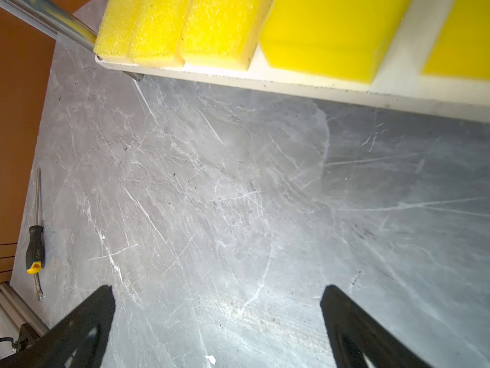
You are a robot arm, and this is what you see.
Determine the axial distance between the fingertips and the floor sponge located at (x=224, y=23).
0.135 metres in the pointing direction.
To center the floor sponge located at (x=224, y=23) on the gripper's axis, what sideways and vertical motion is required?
It's 0.006 metres right and 0.116 metres up.
